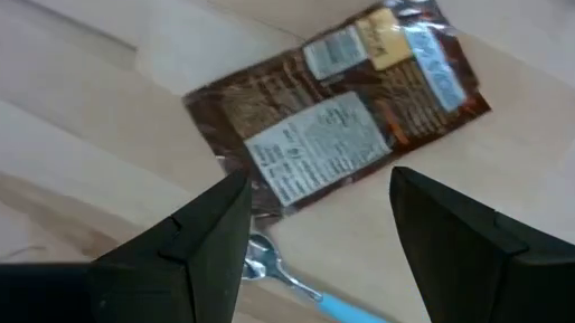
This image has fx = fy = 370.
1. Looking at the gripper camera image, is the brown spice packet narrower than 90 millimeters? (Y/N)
Y.
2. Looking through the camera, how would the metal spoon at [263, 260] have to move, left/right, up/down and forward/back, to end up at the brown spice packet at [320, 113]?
29 millimeters to the right, 79 millimeters up, 27 millimeters back.
